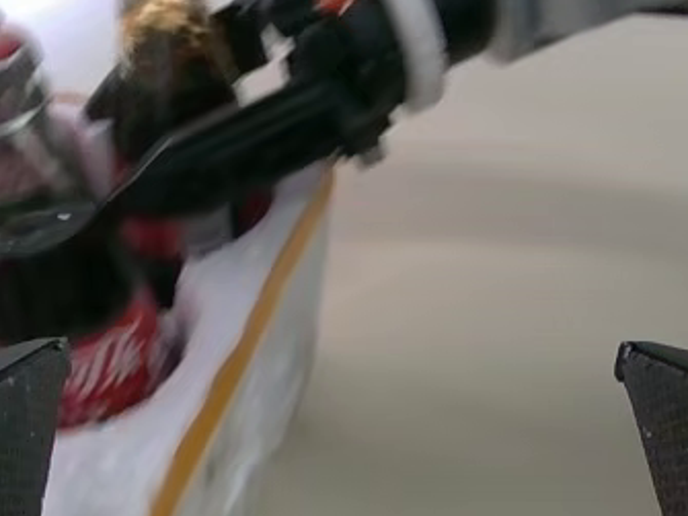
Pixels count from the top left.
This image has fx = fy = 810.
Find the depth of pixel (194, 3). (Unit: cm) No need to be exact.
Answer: 24 centimeters
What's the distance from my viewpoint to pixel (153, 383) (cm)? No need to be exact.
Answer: 21 centimeters
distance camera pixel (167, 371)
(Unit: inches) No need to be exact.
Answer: 9 inches
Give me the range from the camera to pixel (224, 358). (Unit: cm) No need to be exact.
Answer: 22 centimeters
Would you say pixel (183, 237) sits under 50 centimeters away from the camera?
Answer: yes
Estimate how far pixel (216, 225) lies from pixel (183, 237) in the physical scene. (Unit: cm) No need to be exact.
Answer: 1 centimeter
